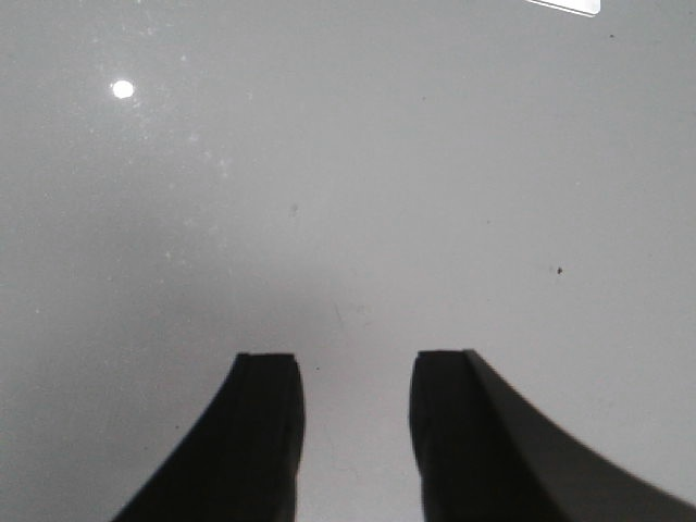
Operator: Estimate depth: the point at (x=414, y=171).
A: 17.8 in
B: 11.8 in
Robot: B: 11.8 in
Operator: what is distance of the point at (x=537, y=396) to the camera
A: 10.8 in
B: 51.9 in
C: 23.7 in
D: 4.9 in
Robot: A: 10.8 in
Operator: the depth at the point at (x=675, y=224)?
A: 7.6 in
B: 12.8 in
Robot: B: 12.8 in
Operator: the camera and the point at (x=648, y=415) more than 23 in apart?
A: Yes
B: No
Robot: B: No
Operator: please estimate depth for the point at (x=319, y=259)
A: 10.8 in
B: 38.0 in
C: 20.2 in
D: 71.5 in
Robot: A: 10.8 in
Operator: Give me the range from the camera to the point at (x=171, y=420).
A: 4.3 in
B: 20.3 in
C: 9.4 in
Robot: C: 9.4 in
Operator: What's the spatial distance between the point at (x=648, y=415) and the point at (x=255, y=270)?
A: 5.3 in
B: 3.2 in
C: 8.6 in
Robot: C: 8.6 in
